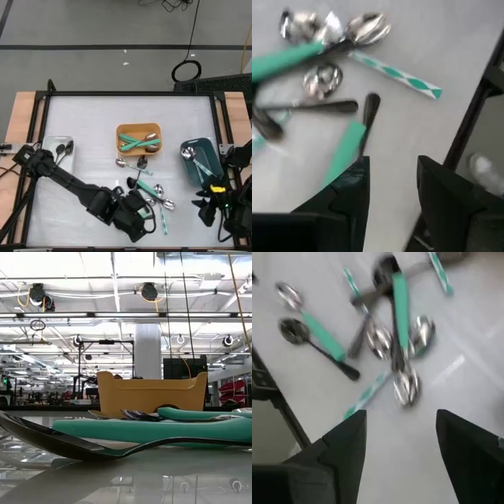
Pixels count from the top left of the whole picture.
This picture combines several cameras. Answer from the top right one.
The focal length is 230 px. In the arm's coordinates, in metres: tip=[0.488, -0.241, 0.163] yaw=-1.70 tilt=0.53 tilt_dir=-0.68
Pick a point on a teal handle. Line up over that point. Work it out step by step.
Teal handle: at (344, 151)
Going straight down, the gripper lands at: (339, 158)
Offset right in the image ≈ 0.005 m
Offset up in the image ≈ 0.008 m
Image right, in the arm's axes = (cos(yaw), sin(yaw)) = (cos(-1.70), sin(-1.70)) = (-0.129, -0.992)
Image up, in the arm's axes = (-sin(yaw), cos(yaw)) = (0.992, -0.129)
Move = offset right * image right + offset up * image up = 0.005 * (-0.129, -0.992) + 0.008 * (0.992, -0.129) = (0.007, -0.006) m
Goal = tip + move = (0.488, -0.241) + (0.007, -0.006) = (0.495, -0.247) m
Distance to move = sqrt(0.007^2 + (-0.006)^2) = 0.009 m
Lined up to begin with (within 0.02 m)? 0.009 < 0.02, so yes
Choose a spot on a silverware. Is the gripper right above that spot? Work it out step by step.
Silverware: at (323, 80)
Going straight down, the gripper lands at: (339, 158)
Offset right in the image ≈ -0.019 m
Offset up in the image ≈ 0.087 m
Image right, in the arm's axes = (cos(yaw), sin(yaw)) = (cos(-1.70), sin(-1.70)) = (-0.129, -0.992)
Image up, in the arm's axes = (-sin(yaw), cos(yaw)) = (0.992, -0.129)
Move = offset right * image right + offset up * image up = -0.019 * (-0.129, -0.992) + 0.087 * (0.992, -0.129) = (0.089, 0.008) m
Goal = tip + move = (0.488, -0.241) + (0.089, 0.008) = (0.577, -0.233) m
Distance to move = sqrt(0.089^2 + 0.008^2) = 0.089 m
Lined up (within 0.02 m)? 0.089 >= 0.02, so no
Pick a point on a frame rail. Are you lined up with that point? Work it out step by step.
Frame rail: at (479, 105)
Going straight down, the gripper lands at: (339, 158)
Offset right in the image ≈ 0.190 m
Offset up in the image ≈ 0.068 m
Image right, in the arm's axes = (cos(yaw), sin(yaw)) = (cos(-1.70), sin(-1.70)) = (-0.129, -0.992)
Image up, in the arm's axes = (-sin(yaw), cos(yaw)) = (0.992, -0.129)
Move = offset right * image right + offset up * image up = 0.190 * (-0.129, -0.992) + 0.068 * (0.992, -0.129) = (0.043, -0.197) m
Goal = tip + move = (0.488, -0.241) + (0.043, -0.197) = (0.531, -0.438) m
Distance to move = sqrt(0.043^2 + (-0.197)^2) = 0.202 m
Lined up (within 0.02 m)? 0.202 >= 0.02, so no
